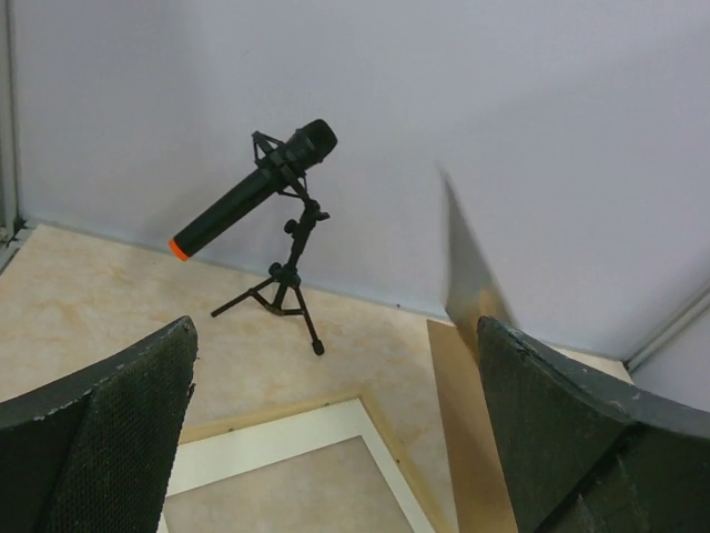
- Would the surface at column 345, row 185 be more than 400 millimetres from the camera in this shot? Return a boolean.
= True
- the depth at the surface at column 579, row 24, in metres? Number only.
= 0.611
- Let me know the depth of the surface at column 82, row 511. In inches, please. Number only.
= 3.1
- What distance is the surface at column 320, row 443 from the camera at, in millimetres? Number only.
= 589
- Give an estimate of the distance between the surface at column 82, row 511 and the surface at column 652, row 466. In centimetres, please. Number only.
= 9.0
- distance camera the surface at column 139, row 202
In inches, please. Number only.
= 27.8
